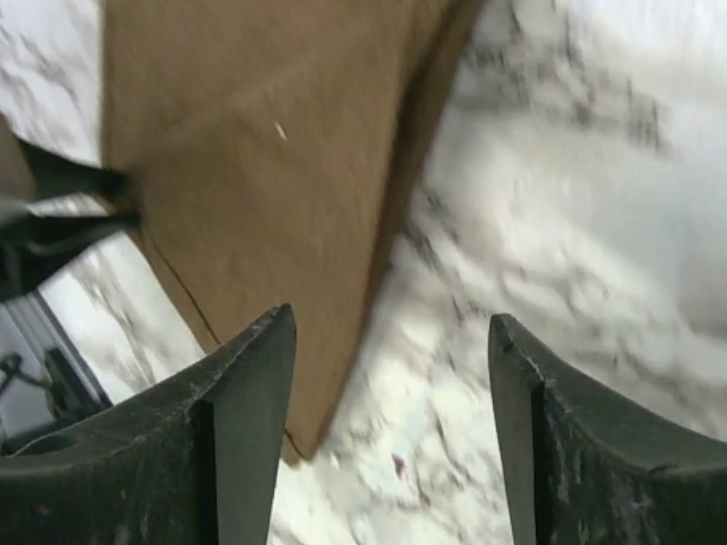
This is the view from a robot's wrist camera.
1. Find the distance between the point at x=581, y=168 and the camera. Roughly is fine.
17 centimeters
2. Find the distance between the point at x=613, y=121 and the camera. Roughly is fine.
16 centimeters
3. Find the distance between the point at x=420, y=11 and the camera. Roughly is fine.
18 centimeters
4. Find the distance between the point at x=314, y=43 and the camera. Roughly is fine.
23 centimeters
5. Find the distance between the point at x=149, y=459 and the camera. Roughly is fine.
7 centimeters
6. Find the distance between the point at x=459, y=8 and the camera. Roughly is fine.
18 centimeters
